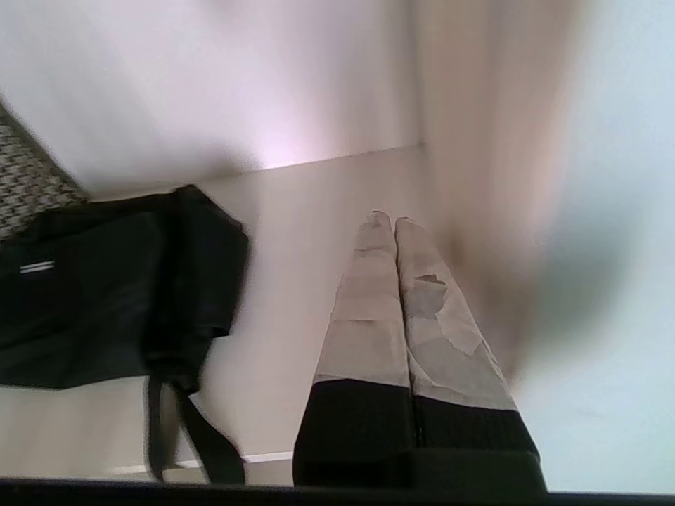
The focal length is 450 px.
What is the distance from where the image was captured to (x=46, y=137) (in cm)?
74.3

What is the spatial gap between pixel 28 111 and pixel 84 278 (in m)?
0.330

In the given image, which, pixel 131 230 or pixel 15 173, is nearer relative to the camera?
pixel 131 230

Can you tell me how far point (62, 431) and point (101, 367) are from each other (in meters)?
0.088

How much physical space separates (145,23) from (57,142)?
27.0 cm

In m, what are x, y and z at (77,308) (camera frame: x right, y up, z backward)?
(-0.318, -0.068, -0.561)

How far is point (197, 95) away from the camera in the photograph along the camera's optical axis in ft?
2.258

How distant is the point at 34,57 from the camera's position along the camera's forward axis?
65.1cm

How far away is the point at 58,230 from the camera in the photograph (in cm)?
65.3

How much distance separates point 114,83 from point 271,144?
24.3cm

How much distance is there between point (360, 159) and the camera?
0.771 meters

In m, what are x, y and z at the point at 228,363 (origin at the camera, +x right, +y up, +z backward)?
(-0.129, -0.130, -0.539)

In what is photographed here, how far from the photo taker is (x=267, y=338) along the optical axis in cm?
55.3

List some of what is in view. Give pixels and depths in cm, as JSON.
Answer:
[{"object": "bag", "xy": [93, 301], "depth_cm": 54.6}]

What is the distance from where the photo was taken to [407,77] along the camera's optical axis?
2.185ft

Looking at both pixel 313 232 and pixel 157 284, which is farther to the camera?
pixel 313 232

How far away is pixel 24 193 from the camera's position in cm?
70.5
